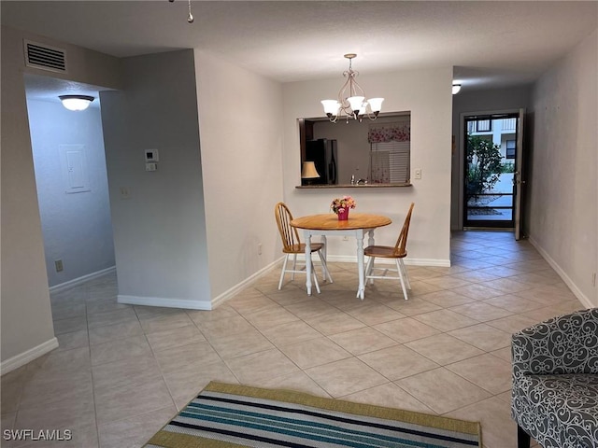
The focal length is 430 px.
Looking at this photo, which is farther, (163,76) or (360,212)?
(360,212)

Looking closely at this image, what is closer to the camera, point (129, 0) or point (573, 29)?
point (129, 0)

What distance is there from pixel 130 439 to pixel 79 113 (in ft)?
13.7

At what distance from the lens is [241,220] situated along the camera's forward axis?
454 cm

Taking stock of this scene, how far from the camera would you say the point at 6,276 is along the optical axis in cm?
292

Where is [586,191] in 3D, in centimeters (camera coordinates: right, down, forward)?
(248, -28, 373)

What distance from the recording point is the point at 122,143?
13.1ft

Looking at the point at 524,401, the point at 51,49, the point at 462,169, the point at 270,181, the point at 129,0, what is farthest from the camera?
the point at 462,169

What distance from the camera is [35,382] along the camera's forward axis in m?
2.75

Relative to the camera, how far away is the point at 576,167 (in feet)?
13.2

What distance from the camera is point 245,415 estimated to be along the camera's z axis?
7.45ft

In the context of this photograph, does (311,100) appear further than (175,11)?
Yes

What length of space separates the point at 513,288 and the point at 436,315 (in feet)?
3.78

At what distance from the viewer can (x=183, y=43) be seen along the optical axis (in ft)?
11.4

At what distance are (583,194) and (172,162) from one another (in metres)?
3.65

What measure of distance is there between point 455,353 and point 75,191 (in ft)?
14.7

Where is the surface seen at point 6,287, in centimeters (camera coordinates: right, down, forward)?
(-198, 43, 292)

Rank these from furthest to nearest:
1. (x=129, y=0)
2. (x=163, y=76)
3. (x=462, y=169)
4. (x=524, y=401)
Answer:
(x=462, y=169) → (x=163, y=76) → (x=129, y=0) → (x=524, y=401)

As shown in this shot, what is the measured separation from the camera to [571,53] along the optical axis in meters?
4.23

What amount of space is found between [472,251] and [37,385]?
515cm

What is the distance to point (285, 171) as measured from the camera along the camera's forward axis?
5637 millimetres

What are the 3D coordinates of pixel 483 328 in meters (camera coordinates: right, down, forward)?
(1.41, 0.80, 3.32)

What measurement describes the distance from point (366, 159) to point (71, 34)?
14.6 ft
